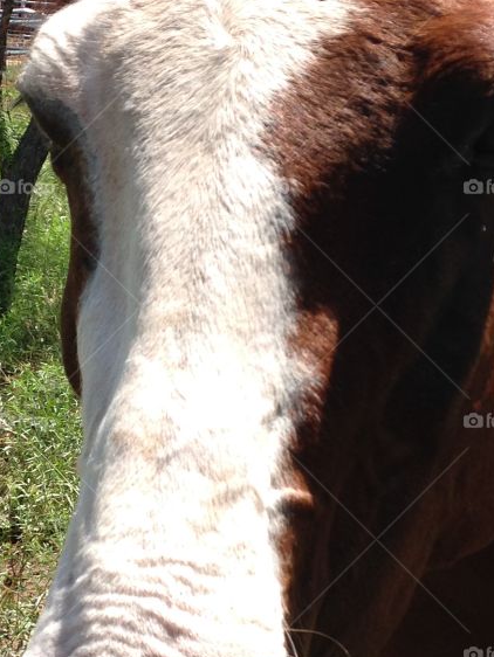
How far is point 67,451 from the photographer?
16.7 ft

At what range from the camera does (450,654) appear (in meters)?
2.47

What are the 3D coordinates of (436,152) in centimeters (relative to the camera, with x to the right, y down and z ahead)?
(24, -22, 154)

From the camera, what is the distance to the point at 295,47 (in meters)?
1.48

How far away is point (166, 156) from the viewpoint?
4.80 feet

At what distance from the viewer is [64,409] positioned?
17.7 ft

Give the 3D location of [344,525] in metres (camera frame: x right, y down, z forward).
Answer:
(0.13, 0.26, 1.59)

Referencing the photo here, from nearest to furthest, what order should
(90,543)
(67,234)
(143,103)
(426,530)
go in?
(90,543)
(143,103)
(426,530)
(67,234)

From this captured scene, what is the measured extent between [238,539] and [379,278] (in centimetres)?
42

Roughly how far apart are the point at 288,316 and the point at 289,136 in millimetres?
213

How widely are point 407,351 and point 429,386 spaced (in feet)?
0.29

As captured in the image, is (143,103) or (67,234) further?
(67,234)

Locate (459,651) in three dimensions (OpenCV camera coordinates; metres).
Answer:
(0.43, 0.65, 2.46)

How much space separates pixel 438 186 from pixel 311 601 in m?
0.55

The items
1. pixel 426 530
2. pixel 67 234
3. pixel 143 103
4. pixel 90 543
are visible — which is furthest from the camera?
pixel 67 234

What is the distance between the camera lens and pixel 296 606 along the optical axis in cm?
145

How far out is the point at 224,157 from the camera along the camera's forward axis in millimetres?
1427

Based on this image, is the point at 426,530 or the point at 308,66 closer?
the point at 308,66

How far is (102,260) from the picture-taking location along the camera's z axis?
1.56m

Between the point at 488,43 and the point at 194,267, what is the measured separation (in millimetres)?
487

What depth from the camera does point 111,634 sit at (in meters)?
1.22

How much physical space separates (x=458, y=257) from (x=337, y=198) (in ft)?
0.83

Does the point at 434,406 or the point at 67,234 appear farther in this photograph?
the point at 67,234
